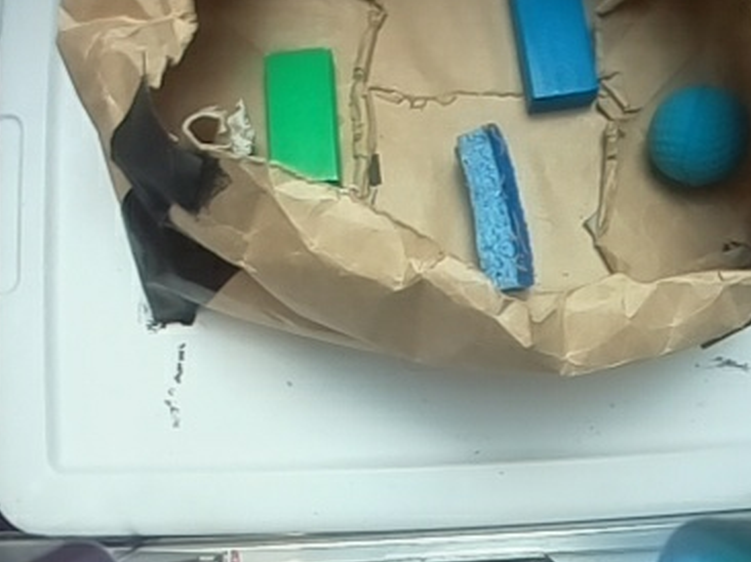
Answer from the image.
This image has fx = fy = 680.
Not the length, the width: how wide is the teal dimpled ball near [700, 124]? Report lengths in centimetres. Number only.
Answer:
3.7
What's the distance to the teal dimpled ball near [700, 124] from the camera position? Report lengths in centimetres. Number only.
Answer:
25.8
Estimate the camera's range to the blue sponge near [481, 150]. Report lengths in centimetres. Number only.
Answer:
27.5
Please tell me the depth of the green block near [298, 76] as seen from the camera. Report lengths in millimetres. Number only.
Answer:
283
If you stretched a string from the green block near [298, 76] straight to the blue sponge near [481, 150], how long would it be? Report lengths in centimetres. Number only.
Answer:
8.3
